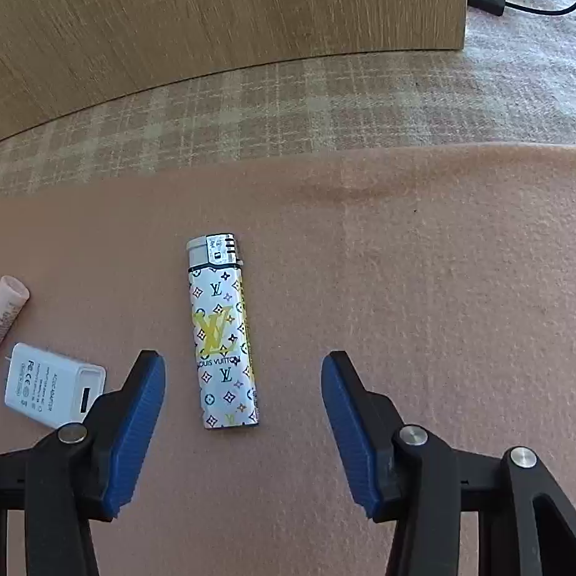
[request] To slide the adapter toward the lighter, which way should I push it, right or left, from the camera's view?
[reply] Right
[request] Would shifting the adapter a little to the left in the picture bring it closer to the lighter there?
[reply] No
